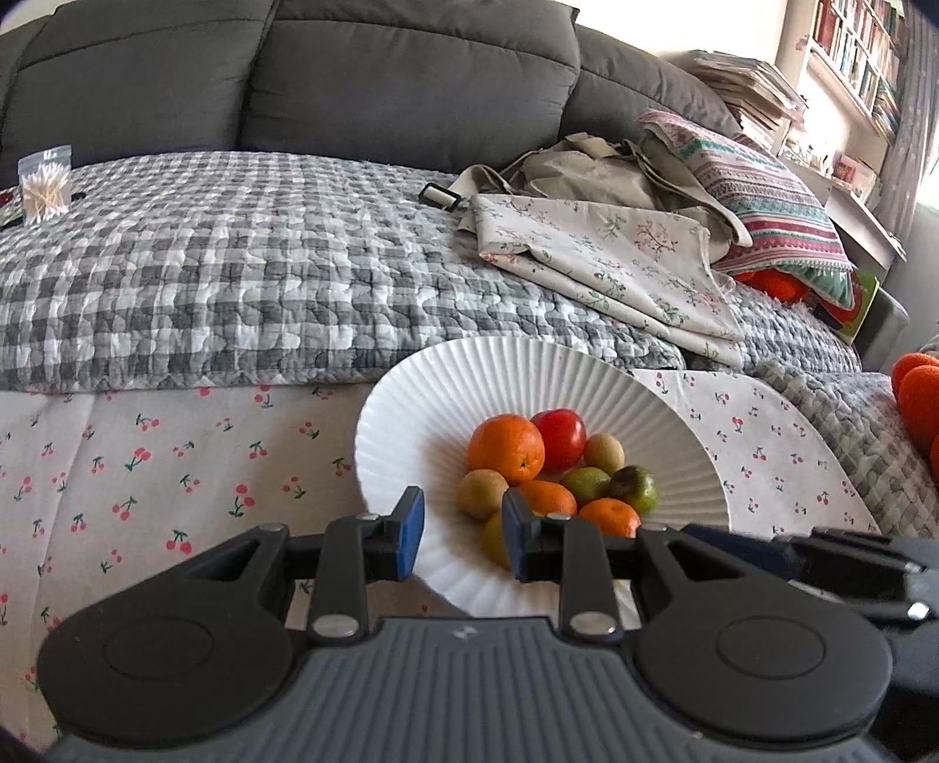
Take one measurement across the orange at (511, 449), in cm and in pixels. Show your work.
Actual size ≈ 4.1 cm
Opposite edges: (472, 434), (543, 461)
Apparent size = √((543 - 472)² + (461 - 434)²) = 76 px
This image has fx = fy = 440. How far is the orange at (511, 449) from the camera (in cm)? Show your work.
Depth = focal length × actual size / apparent size = 440 × 4.1 / 76 = 23.7 cm
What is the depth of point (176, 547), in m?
0.172
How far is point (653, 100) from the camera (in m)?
0.742
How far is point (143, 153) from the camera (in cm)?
50.4
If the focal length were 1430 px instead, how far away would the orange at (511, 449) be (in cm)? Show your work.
Depth = focal length × actual size / apparent size = 1430 × 4.1 / 76 = 77.1 cm
